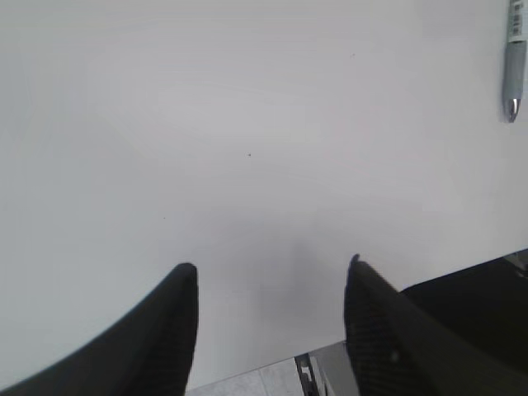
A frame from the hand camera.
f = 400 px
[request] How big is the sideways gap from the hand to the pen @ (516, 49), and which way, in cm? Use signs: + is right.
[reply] +17.4
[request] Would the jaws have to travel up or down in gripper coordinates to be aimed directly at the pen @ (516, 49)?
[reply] up
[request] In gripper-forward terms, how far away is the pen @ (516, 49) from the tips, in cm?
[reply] 20.4
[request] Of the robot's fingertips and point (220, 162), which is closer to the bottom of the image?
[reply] the robot's fingertips
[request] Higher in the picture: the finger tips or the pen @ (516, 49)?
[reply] the pen @ (516, 49)
